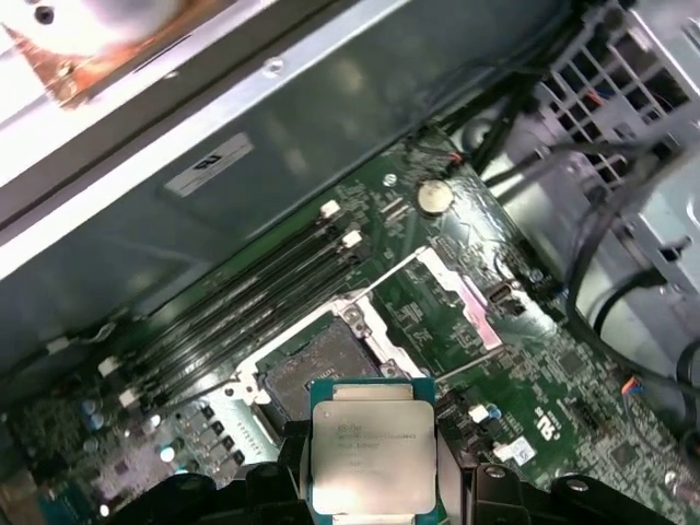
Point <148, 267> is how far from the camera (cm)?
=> 19
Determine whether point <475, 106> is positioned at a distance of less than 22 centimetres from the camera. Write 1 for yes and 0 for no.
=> 0
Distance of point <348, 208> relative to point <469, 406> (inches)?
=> 5
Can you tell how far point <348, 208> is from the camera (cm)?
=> 25
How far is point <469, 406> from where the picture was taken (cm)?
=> 23
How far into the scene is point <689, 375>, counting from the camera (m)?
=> 0.23
